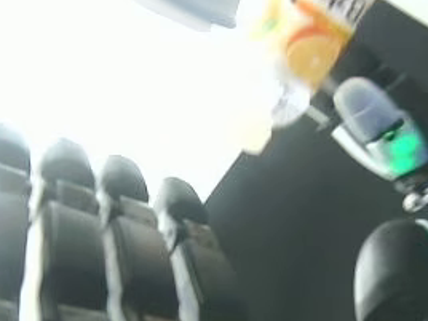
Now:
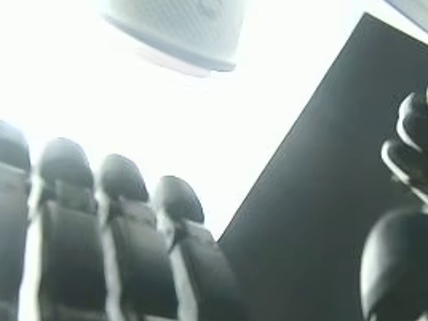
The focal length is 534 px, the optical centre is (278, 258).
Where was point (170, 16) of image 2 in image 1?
out of view
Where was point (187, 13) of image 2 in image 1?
out of view
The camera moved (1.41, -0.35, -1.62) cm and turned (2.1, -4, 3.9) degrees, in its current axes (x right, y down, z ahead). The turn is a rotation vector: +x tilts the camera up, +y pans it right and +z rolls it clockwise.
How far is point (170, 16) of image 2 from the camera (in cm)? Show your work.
Same point in image 1: out of view, so can't triangulate
Depth ~ 25.3 cm
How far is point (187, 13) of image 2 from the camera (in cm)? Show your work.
Same point in image 1: out of view, so can't triangulate
Depth ~ 25.5 cm
